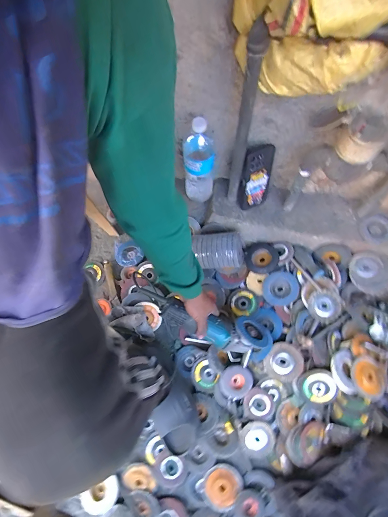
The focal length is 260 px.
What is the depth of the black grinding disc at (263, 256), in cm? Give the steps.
Endpoints: (244, 258), (279, 258)
Actual size ~ 10.2 cm
Size in the image = 279 - 244 = 35 px
Depth = focal length * actual size / size in the image = 260 * 10.2 / 35 = 75.8 cm
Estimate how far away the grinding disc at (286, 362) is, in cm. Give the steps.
Endpoints: (283, 342), (283, 383)
Actual size ~ 10.8 cm
Size in the image = 383 - 342 = 41 px
Depth = focal length * actual size / size in the image = 260 * 10.8 / 41 = 68.5 cm
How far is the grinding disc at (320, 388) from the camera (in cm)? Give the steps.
Endpoints: (297, 387), (337, 387)
Actual size ~ 10.0 cm
Size in the image = 337 - 297 = 40 px
Depth = focal length * actual size / size in the image = 260 * 10.0 / 40 = 65.0 cm
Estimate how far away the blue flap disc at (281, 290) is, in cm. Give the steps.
Endpoints: (262, 288), (299, 288)
Actual size ~ 10.6 cm
Size in the image = 299 - 262 = 37 px
Depth = focal length * actual size / size in the image = 260 * 10.6 / 37 = 74.5 cm
